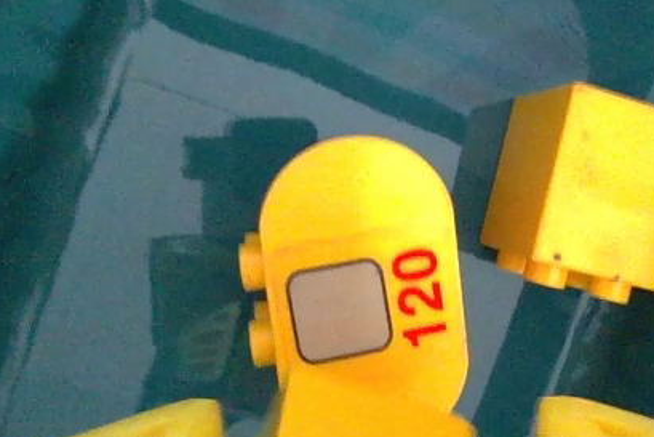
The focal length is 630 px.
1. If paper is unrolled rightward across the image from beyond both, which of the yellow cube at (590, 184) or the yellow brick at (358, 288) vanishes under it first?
The yellow brick.
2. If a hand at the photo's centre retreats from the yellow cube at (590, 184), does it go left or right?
Left.
